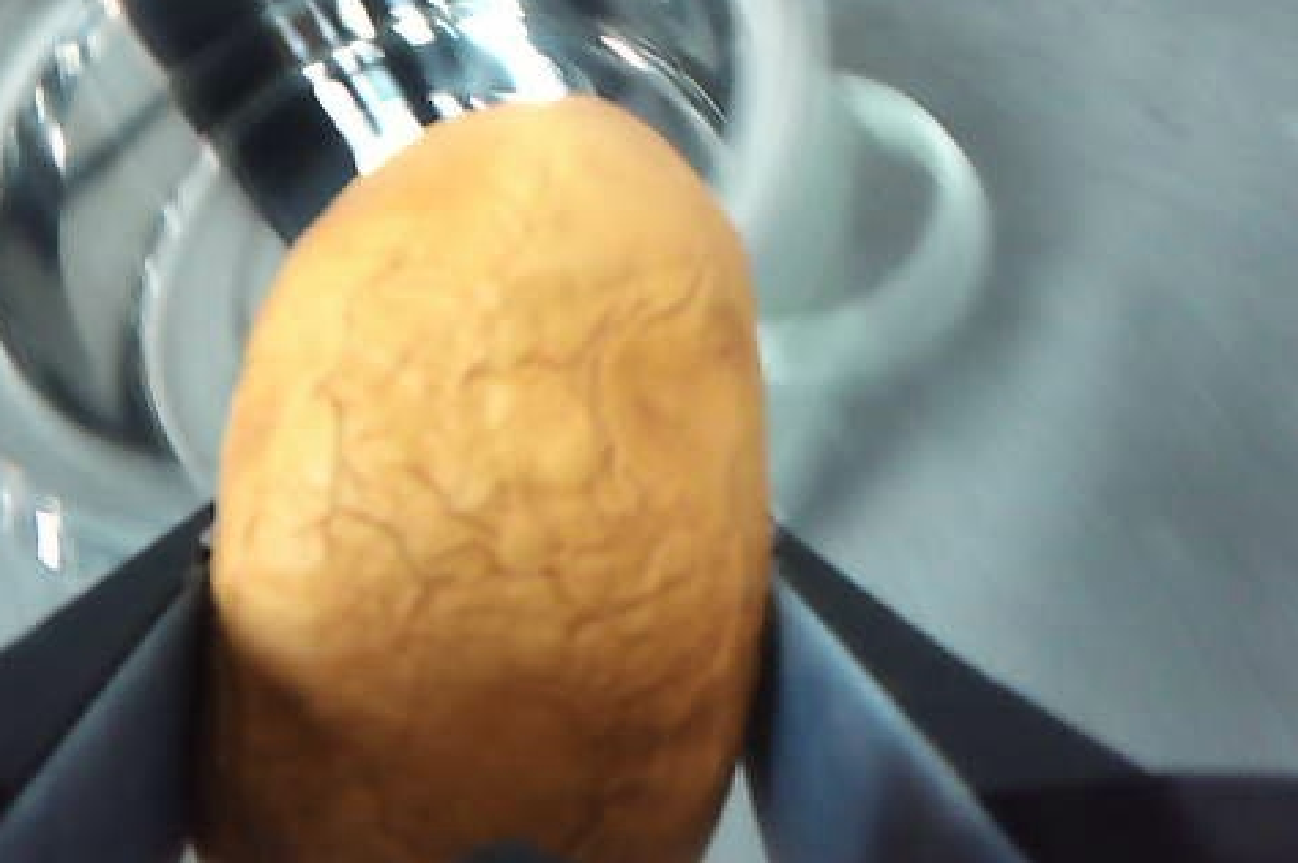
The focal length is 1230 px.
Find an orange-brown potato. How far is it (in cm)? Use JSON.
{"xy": [493, 555], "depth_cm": 9.0}
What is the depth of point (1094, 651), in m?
0.32
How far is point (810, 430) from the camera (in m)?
0.37
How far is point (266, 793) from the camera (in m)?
0.10
